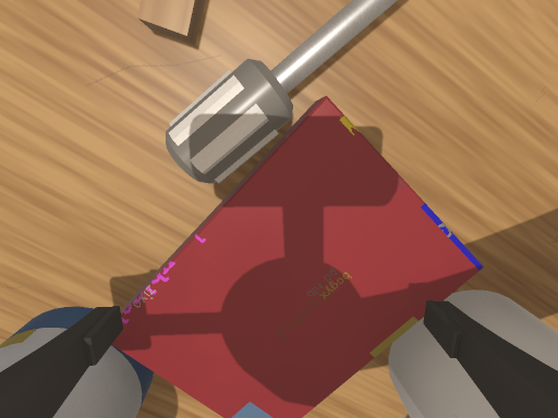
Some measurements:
- Give me the depth of the point at (56, 76). A rough figure will do.
- Seen from the camera, the point at (56, 76) lies at a depth of 11cm.
- Give me the depth of the box located at (294, 277). A rough figure will do.
- Seen from the camera, the box located at (294, 277) lies at a depth of 11cm.
- Give me the depth of the point at (408, 393). A rough figure will do.
- Seen from the camera, the point at (408, 393) lies at a depth of 13cm.
- Give me the depth of the screwdriver located at (256, 100). A rough figure will do.
- Seen from the camera, the screwdriver located at (256, 100) lies at a depth of 9cm.
